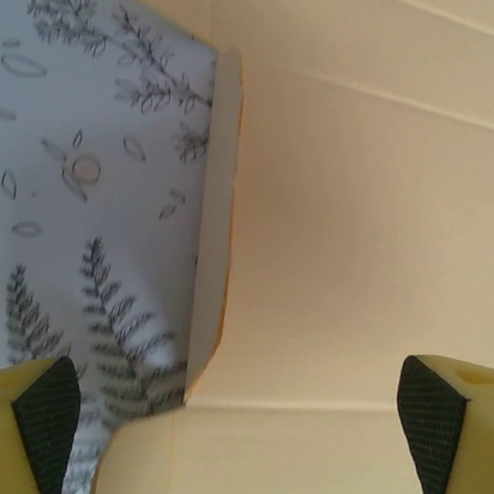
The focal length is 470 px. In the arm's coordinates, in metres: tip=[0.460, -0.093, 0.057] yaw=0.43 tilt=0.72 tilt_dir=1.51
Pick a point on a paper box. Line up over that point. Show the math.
Paper box: pixel (393, 217)
Going straight down, the gripper lands at: (198, 358)
Offset right in the image ≈ 0.069 m
Offset up in the image ≈ 0.040 m
Image right, in the arm's axes = (cos(yaw), sin(yaw)) = (cos(0.43), sin(0.43)) = (0.909, 0.417)
Image up, in the arm's axes = (-sin(yaw), cos(yaw)) = (-0.417, 0.909)
Move = offset right × image right + offset up × image up = 0.069 × (0.909, 0.417) + 0.040 × (-0.417, 0.909) = (0.046, 0.065) m
Goal = tip + move = (0.460, -0.093) + (0.046, 0.065) = (0.506, -0.028) m
Length of the move = √(0.046² + 0.065²) = 0.080 m
Lined up before moving (within 0.02 m)? 0.080 ≥ 0.02, so no
